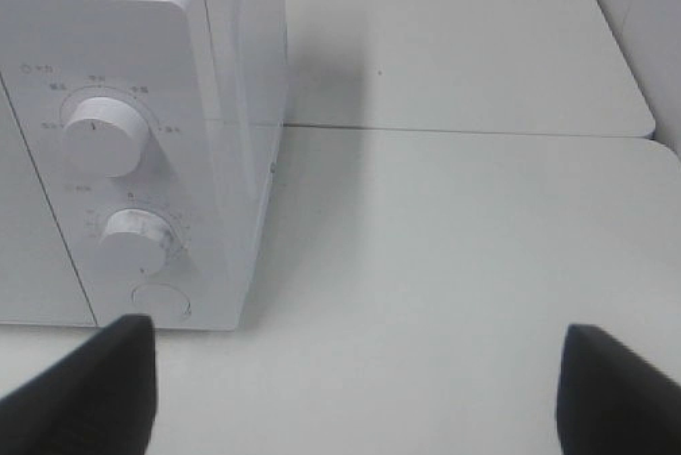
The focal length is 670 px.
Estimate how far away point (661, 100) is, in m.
0.643
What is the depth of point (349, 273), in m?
0.496
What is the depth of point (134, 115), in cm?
32.2
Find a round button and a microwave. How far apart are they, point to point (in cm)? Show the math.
Round button: pixel (108, 134), depth ≈ 31.6 cm
Microwave: pixel (111, 84), depth ≈ 31.5 cm
Difference across the image ≈ 2.3 cm
Depth difference = 31.6 − 31.5 = 0.1 cm
Straight-line distance = √(difference across the image² + depth difference²) = √(2.3² + 0.1²) = 2.3 cm
